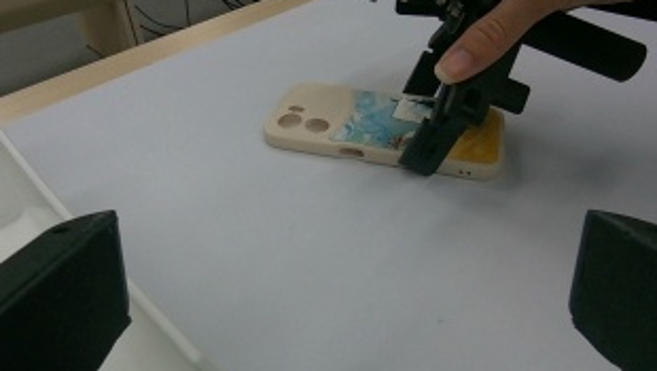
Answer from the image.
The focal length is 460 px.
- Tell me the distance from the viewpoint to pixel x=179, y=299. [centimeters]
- It's roughly 23.4 cm from the lens.
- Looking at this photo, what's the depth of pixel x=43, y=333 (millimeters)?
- Roughly 65 mm from the viewpoint.
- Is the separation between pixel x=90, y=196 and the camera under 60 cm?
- Yep.
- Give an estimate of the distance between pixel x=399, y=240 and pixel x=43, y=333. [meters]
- Looks like 0.216 m.
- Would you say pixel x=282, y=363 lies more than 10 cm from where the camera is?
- Yep.
